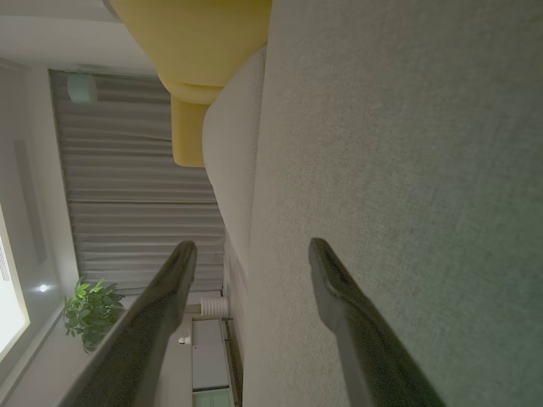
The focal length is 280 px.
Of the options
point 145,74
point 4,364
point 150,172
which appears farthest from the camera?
point 150,172

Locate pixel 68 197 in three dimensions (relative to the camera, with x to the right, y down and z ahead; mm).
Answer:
(-2672, -87, 3445)

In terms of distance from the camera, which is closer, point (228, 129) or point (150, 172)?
point (228, 129)

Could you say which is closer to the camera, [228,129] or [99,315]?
[228,129]

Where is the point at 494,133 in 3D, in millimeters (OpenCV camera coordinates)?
(76, -24, 101)

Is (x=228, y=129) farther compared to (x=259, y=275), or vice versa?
(x=228, y=129)

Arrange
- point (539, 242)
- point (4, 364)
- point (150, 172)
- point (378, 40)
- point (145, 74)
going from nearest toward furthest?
1. point (539, 242)
2. point (378, 40)
3. point (4, 364)
4. point (145, 74)
5. point (150, 172)

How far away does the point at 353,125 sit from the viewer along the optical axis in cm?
17.3

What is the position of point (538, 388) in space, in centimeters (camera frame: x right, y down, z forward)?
(8.5, 5.9, 8.6)

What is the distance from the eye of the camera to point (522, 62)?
0.093 m

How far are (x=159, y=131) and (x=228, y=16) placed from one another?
336.1cm

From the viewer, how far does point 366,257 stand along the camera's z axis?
6.21 inches

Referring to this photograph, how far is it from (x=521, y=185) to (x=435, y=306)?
0.057 metres

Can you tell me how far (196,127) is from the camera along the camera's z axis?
276.1cm

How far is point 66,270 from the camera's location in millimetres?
3575

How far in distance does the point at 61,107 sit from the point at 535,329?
4.225 metres

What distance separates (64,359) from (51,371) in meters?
0.161

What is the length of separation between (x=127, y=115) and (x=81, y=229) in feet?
5.450

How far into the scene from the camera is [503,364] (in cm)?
9.5

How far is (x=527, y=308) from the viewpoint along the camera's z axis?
90mm

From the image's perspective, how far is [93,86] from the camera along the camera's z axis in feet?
9.200

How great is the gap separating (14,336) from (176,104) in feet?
9.476

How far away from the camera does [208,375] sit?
237.8 centimetres
